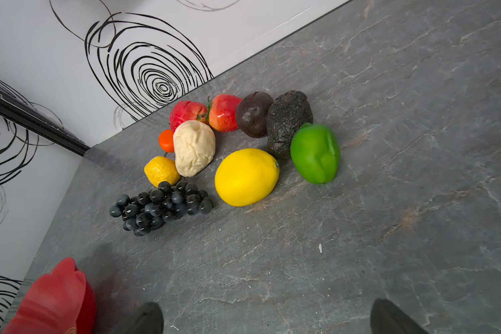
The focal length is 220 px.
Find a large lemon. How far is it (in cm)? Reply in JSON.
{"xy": [247, 175], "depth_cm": 25.7}
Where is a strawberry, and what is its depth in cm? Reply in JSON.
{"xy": [222, 122], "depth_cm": 36.6}
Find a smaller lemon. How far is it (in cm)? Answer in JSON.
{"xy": [160, 170], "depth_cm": 37.8}
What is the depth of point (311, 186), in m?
0.271
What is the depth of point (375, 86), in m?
0.285
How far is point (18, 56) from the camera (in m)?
0.556
